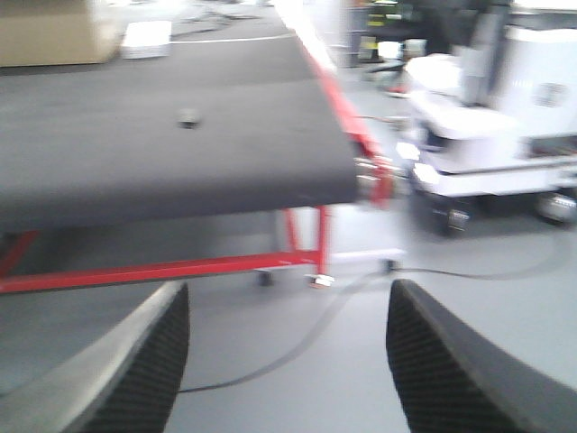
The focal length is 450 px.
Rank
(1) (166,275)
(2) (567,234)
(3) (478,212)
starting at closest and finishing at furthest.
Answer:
(1) (166,275) → (2) (567,234) → (3) (478,212)

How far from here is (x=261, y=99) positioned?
1.152 m

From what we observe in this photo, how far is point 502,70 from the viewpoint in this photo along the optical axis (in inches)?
71.02

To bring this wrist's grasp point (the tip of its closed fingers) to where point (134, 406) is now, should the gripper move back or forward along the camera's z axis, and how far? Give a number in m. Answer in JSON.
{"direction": "back", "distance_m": 0.041}

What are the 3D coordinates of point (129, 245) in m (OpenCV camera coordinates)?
(-0.703, 0.194, 1.981)

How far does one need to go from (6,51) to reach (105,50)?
0.329 meters

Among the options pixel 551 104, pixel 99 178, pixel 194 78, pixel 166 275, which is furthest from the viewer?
pixel 551 104

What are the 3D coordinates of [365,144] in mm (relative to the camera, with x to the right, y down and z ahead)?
(160, -119, 920)

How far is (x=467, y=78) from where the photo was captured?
1931 millimetres

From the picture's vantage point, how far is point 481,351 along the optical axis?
0.083 meters

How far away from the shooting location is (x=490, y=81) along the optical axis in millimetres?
1856

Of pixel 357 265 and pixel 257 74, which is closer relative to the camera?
pixel 257 74

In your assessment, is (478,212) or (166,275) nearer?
(166,275)

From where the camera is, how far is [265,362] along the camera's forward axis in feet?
4.598

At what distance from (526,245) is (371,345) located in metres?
0.948

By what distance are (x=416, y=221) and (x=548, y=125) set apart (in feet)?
2.233

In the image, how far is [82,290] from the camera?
1739 mm

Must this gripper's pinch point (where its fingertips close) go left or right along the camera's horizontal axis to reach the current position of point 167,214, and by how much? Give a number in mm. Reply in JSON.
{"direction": "left", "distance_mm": 215}

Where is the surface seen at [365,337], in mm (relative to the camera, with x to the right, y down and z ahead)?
(257, 451, 1484)

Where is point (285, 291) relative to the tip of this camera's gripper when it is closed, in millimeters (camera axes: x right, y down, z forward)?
(-11, 310, 1564)

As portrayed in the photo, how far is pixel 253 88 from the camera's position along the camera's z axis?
1243 mm

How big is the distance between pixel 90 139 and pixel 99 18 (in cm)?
94.9

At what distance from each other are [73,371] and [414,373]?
7.0 centimetres

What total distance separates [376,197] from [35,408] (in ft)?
2.641

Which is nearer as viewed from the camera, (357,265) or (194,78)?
(194,78)

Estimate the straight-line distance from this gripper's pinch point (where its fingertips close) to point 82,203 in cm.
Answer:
74.9

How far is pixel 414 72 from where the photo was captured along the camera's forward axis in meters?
2.308
